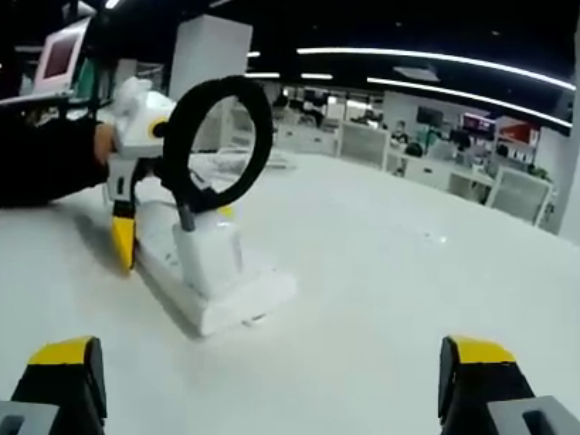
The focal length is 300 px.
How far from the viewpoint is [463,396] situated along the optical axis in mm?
65

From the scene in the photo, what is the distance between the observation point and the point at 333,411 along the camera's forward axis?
144mm

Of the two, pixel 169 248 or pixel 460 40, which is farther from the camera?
pixel 460 40

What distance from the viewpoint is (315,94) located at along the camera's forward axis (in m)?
5.217

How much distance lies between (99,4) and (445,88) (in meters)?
5.966

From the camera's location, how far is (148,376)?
13.7 cm

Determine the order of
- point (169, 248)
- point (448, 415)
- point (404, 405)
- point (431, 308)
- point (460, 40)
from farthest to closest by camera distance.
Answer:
point (460, 40) → point (431, 308) → point (169, 248) → point (404, 405) → point (448, 415)

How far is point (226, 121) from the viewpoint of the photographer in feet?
12.312

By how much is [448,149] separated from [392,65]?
233.0cm

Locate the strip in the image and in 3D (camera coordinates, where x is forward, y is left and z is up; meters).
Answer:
(206, 285), at (0.191, 0.055, -0.046)

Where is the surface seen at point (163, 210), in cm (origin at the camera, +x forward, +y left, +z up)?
(31.5, 14.1, 0.8)

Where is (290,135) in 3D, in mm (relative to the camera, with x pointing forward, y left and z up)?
(3191, -4, 897)

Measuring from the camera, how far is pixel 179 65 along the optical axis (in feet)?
15.014

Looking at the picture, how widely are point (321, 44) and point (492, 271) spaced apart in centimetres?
522.2

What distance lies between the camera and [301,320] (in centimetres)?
23.0

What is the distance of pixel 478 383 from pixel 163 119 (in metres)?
0.324

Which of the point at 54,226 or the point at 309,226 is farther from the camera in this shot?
the point at 309,226

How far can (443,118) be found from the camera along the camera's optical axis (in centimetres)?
460.9
